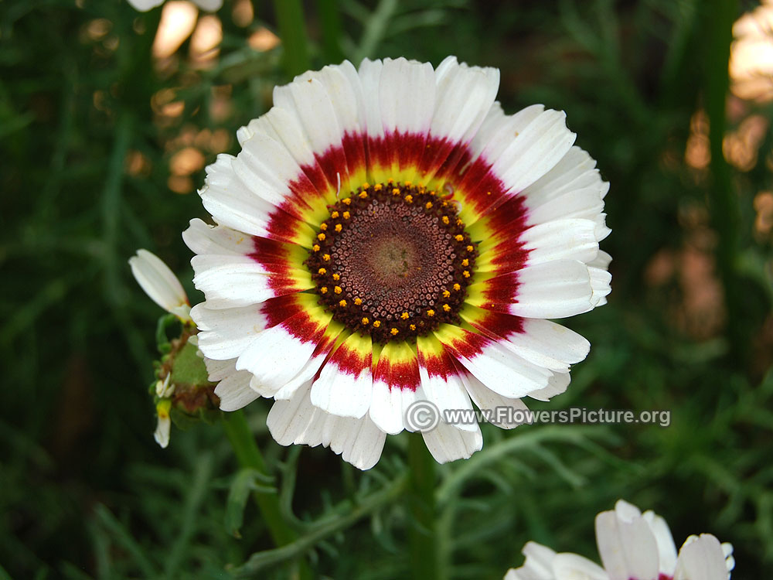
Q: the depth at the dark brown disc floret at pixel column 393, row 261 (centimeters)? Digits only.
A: 18.4
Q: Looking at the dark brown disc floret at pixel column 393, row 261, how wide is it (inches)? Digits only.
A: 1.0
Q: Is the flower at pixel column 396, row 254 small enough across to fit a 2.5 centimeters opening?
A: No.
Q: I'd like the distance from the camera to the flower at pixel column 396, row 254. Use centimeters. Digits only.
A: 18.5
